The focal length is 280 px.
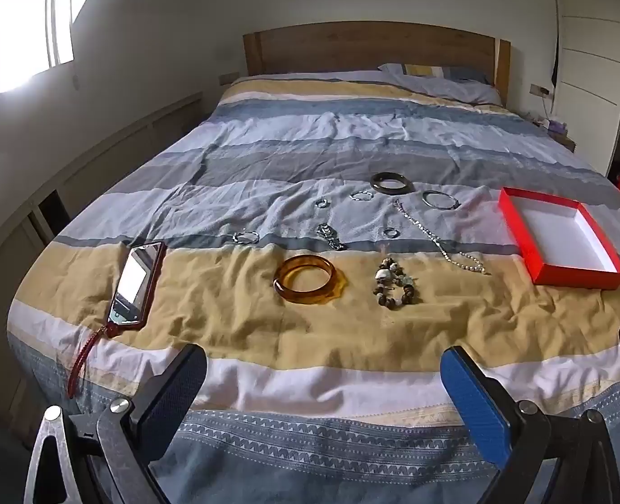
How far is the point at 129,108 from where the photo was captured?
120.3cm

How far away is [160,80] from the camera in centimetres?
138.8

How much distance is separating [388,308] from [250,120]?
0.988 m

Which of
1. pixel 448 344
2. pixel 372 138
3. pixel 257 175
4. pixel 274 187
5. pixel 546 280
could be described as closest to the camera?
pixel 448 344

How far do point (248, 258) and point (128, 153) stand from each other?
4.782 ft

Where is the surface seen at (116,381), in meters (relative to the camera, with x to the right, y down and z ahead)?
(-0.228, 0.145, 0.239)

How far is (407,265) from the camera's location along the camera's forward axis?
336 mm

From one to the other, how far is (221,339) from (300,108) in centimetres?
109.3

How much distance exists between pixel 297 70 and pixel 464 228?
1772mm

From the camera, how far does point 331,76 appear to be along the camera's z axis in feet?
4.526

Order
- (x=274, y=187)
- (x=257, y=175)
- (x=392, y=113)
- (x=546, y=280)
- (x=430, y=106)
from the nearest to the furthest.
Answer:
(x=546, y=280) → (x=274, y=187) → (x=257, y=175) → (x=392, y=113) → (x=430, y=106)

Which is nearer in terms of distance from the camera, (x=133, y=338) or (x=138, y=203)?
(x=133, y=338)

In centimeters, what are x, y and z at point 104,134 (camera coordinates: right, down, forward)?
(-109.6, -63.6, 108.0)

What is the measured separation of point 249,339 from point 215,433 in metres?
0.111

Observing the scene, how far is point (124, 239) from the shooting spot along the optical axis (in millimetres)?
438

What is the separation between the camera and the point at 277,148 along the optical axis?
0.692m

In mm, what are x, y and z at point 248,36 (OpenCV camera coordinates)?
(-454, -1524, 1489)

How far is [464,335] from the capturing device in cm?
24.7

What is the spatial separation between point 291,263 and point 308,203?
14.7 cm

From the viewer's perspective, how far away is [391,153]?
61.4cm

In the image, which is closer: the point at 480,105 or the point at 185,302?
the point at 185,302

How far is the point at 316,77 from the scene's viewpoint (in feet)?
4.552

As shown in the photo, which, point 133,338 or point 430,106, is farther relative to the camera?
point 430,106
